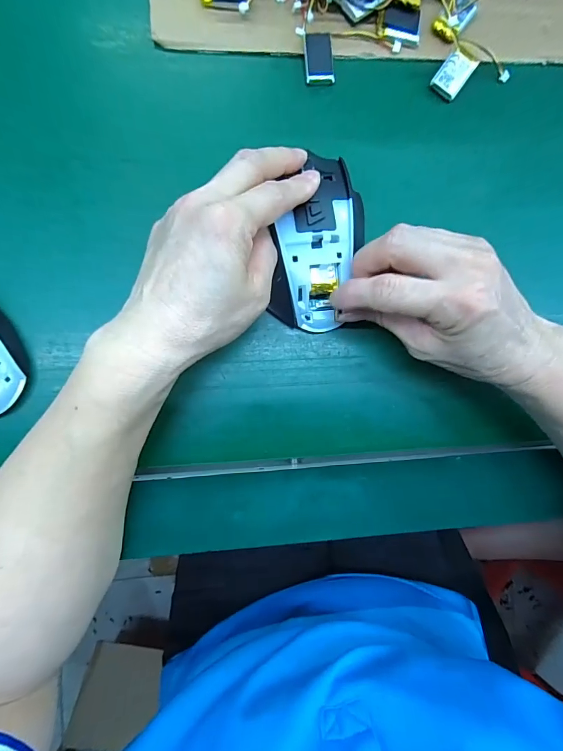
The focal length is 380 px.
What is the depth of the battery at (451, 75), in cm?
27.3
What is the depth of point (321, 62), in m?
0.262
